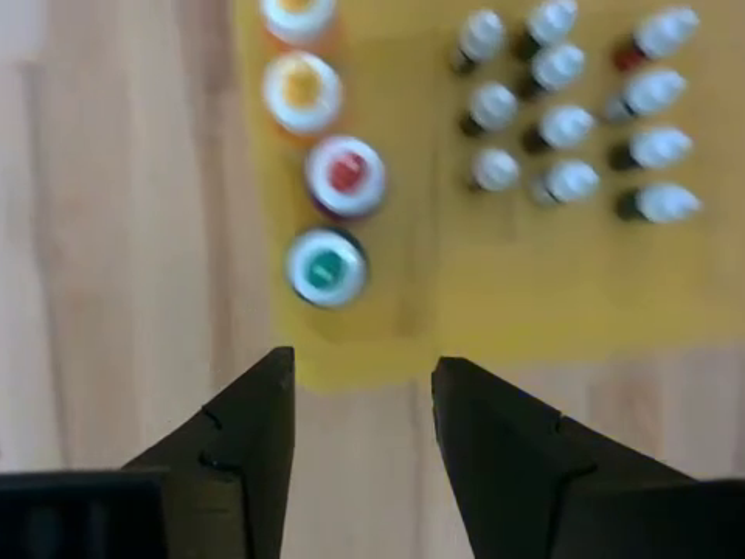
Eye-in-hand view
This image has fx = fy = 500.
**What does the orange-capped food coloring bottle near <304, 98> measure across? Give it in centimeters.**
About 3.1 cm.

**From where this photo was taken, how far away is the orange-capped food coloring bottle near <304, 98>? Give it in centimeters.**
About 18.5 cm.

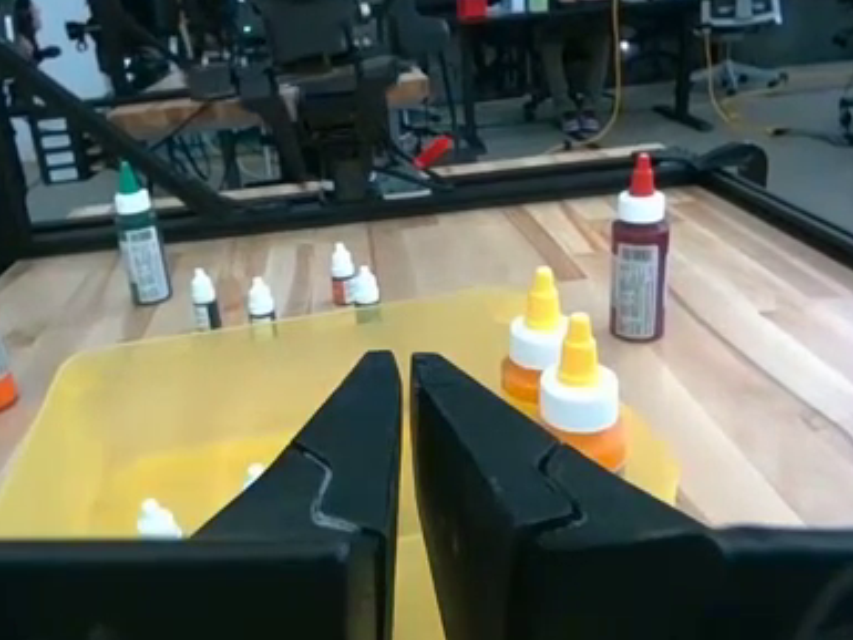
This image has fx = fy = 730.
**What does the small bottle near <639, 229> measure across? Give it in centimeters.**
About 3.3 cm.

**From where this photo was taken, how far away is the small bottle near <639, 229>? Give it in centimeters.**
About 44.4 cm.

